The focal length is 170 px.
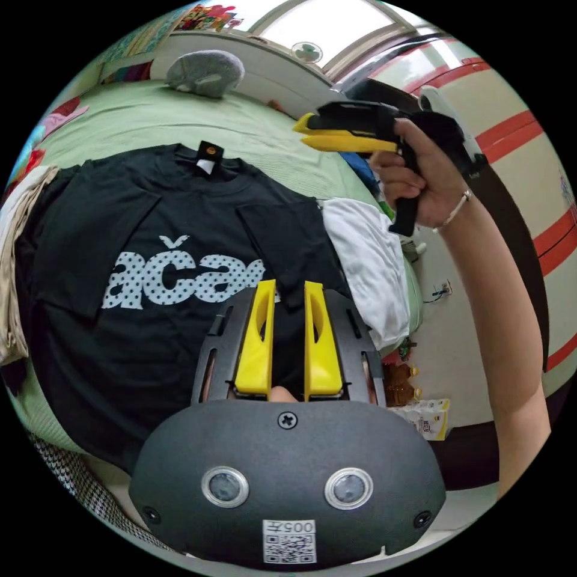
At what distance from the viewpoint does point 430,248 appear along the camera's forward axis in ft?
2.869

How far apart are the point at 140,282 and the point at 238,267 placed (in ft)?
0.496

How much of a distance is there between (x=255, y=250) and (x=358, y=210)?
0.302m

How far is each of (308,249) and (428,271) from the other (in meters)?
1.053

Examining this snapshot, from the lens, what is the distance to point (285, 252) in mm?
319

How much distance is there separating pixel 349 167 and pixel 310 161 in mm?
610

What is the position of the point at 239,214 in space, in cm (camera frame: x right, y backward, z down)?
(-9.9, -29.1, -15.0)

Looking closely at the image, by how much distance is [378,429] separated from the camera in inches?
1.66

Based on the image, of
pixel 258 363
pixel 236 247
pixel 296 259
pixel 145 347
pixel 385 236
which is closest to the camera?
pixel 258 363

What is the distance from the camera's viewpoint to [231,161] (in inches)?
12.34

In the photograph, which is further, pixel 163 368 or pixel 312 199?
pixel 312 199

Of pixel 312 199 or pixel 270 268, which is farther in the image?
pixel 312 199

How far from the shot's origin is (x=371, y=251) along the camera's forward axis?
1.178 ft

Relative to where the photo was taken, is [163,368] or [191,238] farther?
[191,238]

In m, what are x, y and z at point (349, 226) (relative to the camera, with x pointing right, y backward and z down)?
(0.142, -0.380, -0.162)

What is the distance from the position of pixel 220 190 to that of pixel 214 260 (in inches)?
6.42

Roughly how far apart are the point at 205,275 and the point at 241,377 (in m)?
0.206

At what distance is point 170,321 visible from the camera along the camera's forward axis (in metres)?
0.182

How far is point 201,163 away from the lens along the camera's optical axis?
251mm

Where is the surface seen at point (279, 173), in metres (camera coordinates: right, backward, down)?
(-0.035, -0.415, -0.345)

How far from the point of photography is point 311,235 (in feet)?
1.211

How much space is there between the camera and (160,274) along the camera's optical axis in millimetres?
188

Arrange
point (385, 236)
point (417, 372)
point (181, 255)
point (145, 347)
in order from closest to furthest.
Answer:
point (145, 347)
point (181, 255)
point (385, 236)
point (417, 372)
